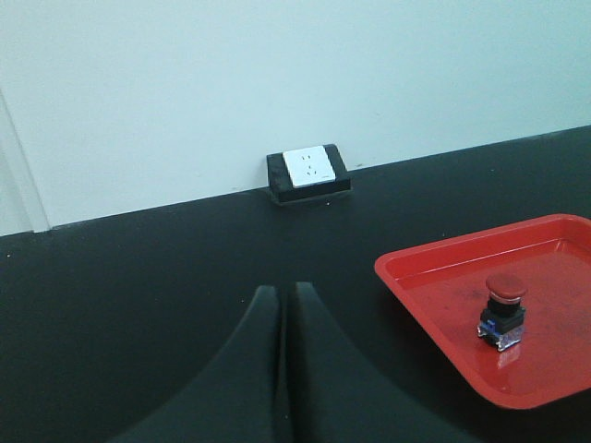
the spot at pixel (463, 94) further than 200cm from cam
no

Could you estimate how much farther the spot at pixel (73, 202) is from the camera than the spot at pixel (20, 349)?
around 29.9cm

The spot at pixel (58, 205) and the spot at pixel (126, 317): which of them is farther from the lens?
the spot at pixel (58, 205)

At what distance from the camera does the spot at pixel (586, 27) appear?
around 99.5cm

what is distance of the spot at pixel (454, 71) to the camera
around 95.6cm

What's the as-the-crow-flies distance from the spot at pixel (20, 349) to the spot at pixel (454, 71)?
around 90.5cm

